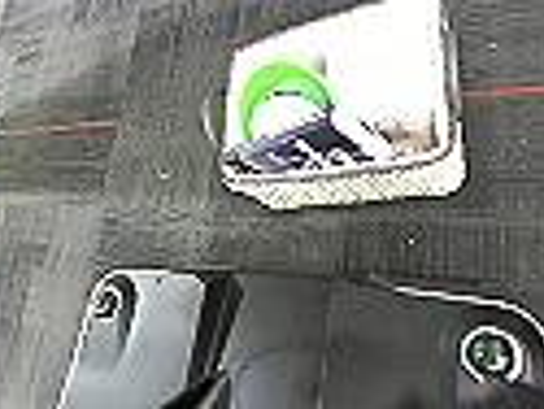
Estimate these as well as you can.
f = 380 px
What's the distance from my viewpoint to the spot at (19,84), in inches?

~56.4in

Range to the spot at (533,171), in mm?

~609mm

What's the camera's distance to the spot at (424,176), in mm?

~576mm

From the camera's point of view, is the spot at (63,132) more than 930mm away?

yes

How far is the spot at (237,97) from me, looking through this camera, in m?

~0.733m

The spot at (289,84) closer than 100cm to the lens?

yes

